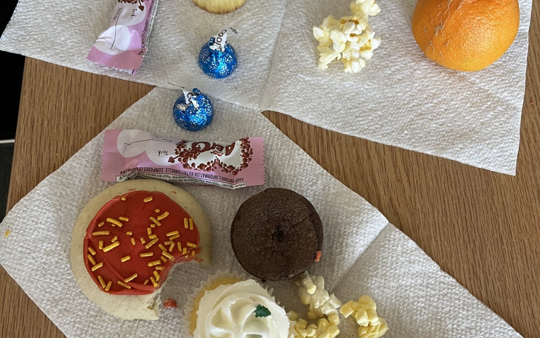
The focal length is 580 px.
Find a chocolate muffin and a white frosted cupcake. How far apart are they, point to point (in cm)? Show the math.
Chocolate muffin: pixel (277, 234), depth ≈ 30.1 cm
White frosted cupcake: pixel (235, 310), depth ≈ 27.8 cm
Difference in the image plane ≈ 3.9 cm
Depth difference = 30.1 − 27.8 = 2.3 cm
Total distance = √(difference in the image plane² + depth difference²) = √(3.9² + 2.3²) = 4.5 cm
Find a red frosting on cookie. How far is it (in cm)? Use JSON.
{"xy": [142, 233], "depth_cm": 30.1}
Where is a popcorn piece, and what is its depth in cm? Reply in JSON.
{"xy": [318, 298], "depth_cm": 30.2}
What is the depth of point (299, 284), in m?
0.313
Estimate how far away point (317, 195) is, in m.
0.329
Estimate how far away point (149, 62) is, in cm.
34.8
